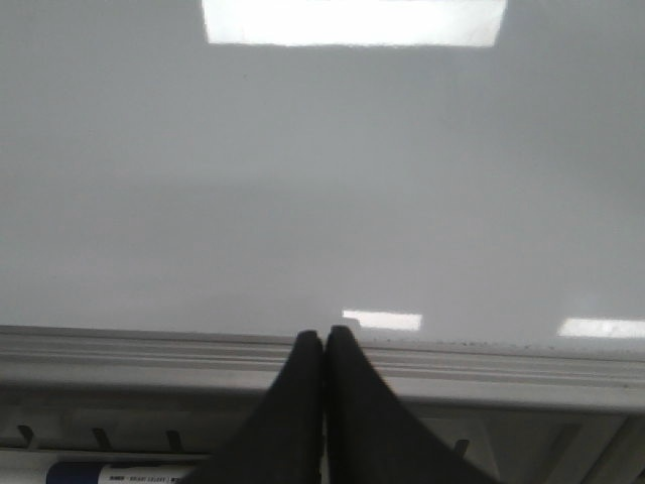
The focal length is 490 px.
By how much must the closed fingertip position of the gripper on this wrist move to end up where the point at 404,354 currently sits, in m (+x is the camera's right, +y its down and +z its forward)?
(0.028, 0.014, 0.065)

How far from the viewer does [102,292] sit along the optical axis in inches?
7.11

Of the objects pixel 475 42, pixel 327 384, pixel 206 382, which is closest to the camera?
pixel 327 384

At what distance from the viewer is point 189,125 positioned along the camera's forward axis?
187 millimetres

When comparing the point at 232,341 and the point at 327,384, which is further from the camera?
the point at 232,341

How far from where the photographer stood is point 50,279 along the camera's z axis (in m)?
0.180

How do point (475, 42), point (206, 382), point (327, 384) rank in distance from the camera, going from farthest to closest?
point (475, 42), point (206, 382), point (327, 384)

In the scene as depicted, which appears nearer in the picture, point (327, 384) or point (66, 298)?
point (327, 384)

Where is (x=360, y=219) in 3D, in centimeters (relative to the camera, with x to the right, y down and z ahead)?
(1.3, -0.5, 18.9)

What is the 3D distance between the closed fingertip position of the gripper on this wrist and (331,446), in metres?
0.023

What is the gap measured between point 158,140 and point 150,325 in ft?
0.224

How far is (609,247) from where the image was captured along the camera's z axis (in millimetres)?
193

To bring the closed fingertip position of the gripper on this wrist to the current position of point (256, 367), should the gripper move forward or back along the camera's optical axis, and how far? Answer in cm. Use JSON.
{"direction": "forward", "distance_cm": 5.9}

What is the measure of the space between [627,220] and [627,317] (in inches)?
1.48

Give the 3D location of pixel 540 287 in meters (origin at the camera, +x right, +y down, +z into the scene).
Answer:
(0.082, 0.022, 0.191)

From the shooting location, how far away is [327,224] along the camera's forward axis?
188 millimetres

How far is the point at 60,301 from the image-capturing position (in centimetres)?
17.8

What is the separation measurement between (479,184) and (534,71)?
0.049m

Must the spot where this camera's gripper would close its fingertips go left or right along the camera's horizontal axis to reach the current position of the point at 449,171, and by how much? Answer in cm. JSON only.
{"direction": "right", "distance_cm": 4.7}

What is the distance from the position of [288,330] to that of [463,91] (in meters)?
0.113

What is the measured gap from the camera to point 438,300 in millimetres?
189

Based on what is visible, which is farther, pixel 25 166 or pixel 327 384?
pixel 25 166

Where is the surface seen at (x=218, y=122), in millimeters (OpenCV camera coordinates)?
(-41, -41, 188)

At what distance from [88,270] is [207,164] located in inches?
2.28

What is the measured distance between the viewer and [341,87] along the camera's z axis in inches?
7.49

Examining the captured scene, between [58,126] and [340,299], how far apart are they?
123 mm

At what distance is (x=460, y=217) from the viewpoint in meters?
0.190
